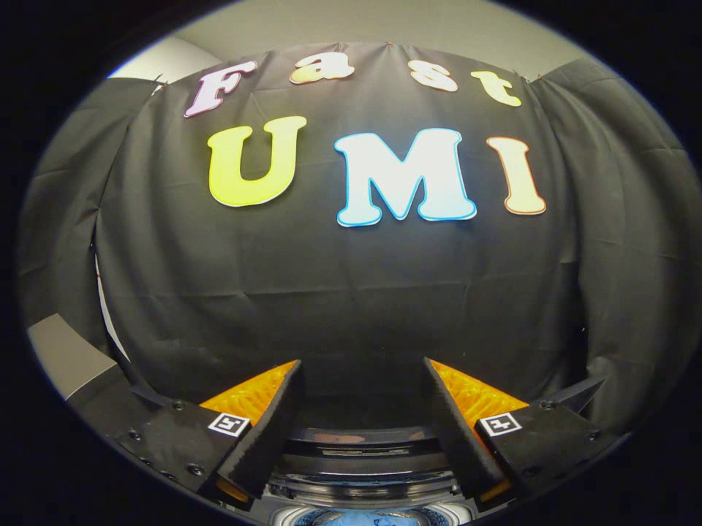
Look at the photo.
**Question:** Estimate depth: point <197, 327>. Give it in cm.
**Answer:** 60.5

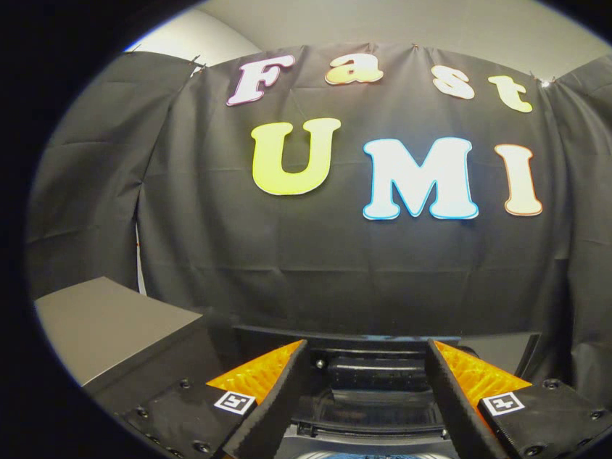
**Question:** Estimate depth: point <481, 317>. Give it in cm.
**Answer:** 54.8

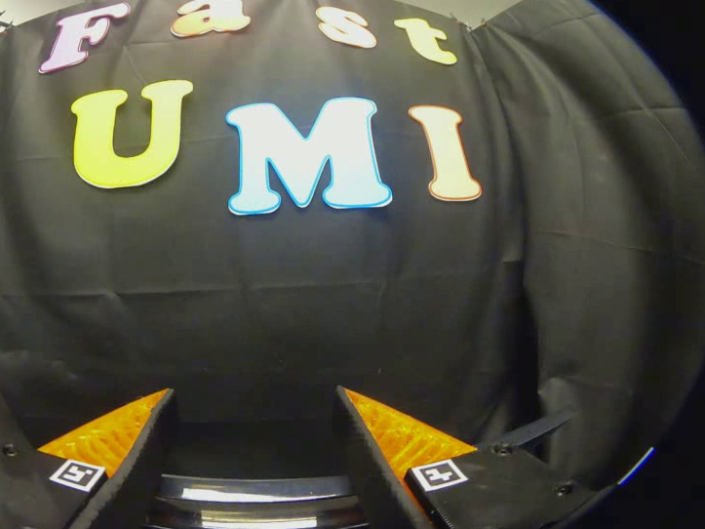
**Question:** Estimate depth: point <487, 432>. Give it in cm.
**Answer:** 82.0

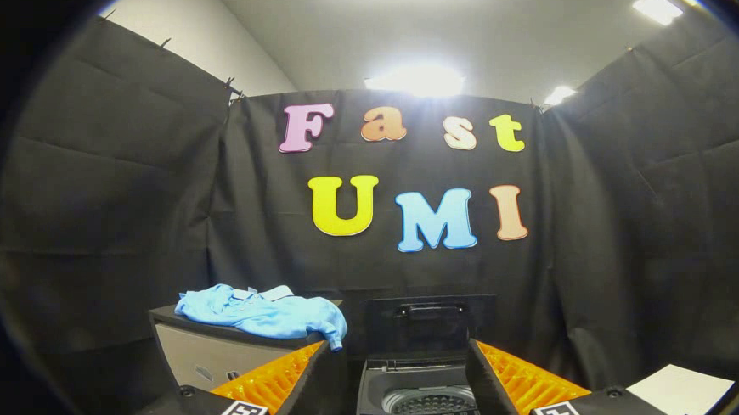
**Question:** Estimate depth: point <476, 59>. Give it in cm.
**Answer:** 229.7

